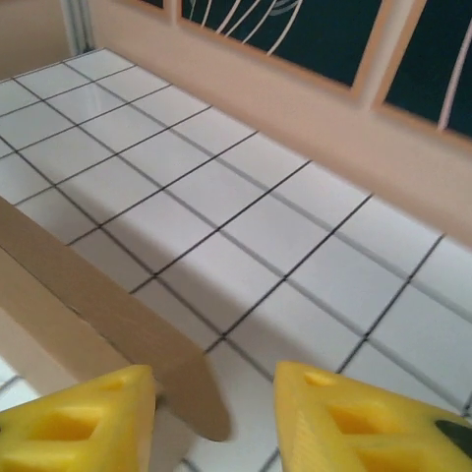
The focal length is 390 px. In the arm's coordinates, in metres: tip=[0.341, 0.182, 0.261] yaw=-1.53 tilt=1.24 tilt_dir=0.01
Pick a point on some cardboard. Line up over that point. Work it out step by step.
Cardboard: at (59, 320)
Going straight down, the gripper lands: below the image
Offset right in the image ≈ -0.066 m
Offset up in the image ≈ 0.061 m
Image right, in the arm's axes = (cos(yaw), sin(yaw)) = (cos(-1.53), sin(-1.53)) = (0.041, -0.999)
Image up, in the arm's axes = (-sin(yaw), cos(yaw)) = (0.999, 0.041)
Move = offset right × image right + offset up × image up = -0.066 × (0.041, -0.999) + 0.061 × (0.999, 0.041) = (0.058, 0.068) m
New position = tip + move = (0.341, 0.182) + (0.058, 0.068) = (0.399, 0.250) m
Length of the move = √(0.058² + 0.068²) = 0.089 m
Lined up before the move (within 0.02 m)? 0.089 ≥ 0.02, so no
